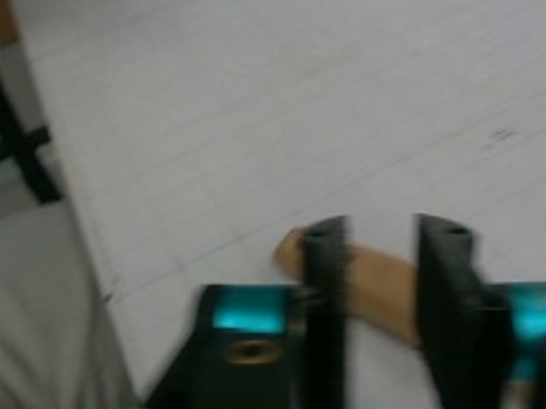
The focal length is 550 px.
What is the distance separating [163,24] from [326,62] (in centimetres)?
11.4

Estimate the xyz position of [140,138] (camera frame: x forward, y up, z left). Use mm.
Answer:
(262, 30, 59)

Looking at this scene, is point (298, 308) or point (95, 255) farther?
point (95, 255)

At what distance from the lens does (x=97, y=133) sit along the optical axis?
10.65 inches

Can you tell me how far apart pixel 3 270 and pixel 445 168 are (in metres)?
0.27

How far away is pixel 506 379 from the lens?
0.07 meters

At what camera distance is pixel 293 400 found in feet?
0.20

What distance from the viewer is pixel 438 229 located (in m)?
0.10

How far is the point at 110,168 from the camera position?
0.820ft

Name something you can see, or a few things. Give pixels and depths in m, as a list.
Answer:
- wooden handle [377, 283]: 0.166 m

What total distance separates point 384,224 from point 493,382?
0.403 feet

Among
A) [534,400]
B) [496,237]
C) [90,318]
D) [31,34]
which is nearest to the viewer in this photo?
[534,400]

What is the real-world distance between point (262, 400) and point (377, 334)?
11.2 cm

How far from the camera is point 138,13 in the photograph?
1.161 feet

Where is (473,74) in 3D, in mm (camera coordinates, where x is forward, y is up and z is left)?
(247, 59, -91)

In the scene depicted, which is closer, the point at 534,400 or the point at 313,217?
the point at 534,400

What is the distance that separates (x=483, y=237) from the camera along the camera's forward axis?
182 millimetres

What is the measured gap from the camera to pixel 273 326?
7.6 centimetres
